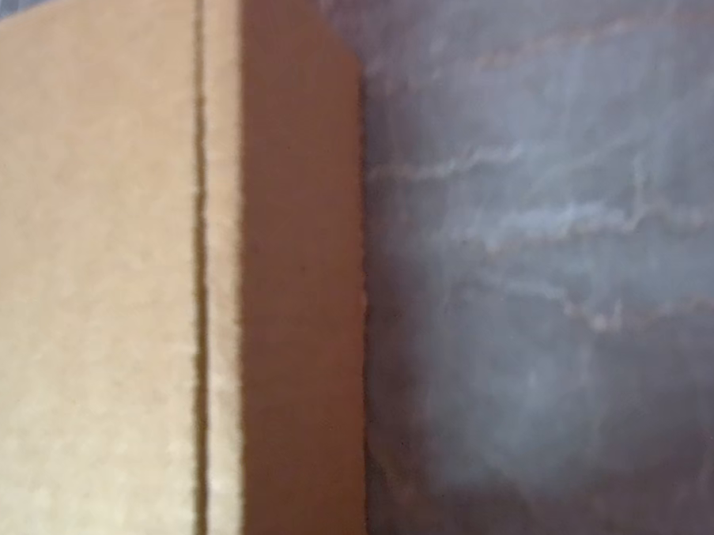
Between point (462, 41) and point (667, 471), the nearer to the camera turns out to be point (667, 471).
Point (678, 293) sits 0.08 meters from the camera.
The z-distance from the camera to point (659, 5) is 0.09 meters.
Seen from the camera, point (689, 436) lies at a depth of 0.08 meters.
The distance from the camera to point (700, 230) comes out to 0.08 meters.
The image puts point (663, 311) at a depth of 0.08 meters.
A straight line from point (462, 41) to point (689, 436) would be 0.08 meters long.
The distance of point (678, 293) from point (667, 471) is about 0.03 meters.
